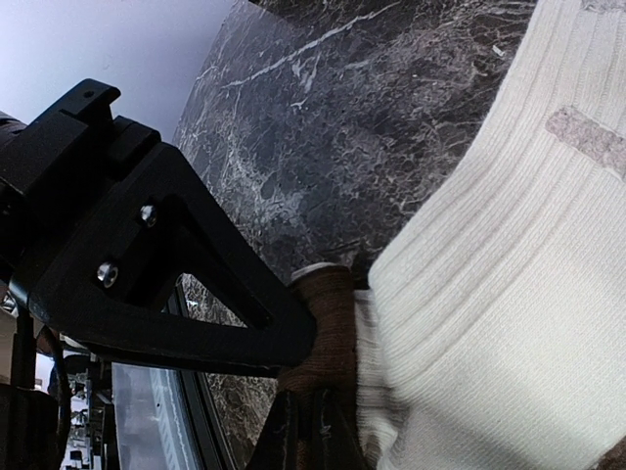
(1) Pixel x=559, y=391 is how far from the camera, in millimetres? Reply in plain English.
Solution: The z-distance from the camera to pixel x=559, y=391 is 50 millimetres.
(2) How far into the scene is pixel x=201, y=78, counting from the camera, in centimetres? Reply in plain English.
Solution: In camera coordinates, pixel x=201, y=78 has a depth of 50.8 centimetres.
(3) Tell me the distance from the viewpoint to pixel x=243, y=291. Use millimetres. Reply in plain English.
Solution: The camera sees pixel x=243, y=291 at a depth of 101 millimetres.
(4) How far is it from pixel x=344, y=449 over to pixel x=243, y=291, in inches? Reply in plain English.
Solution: Going straight from pixel x=344, y=449 to pixel x=243, y=291 covers 2.2 inches.
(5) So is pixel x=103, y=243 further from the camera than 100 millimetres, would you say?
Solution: No
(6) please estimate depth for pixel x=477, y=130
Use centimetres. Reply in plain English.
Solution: The distance from the camera to pixel x=477, y=130 is 8.5 centimetres.
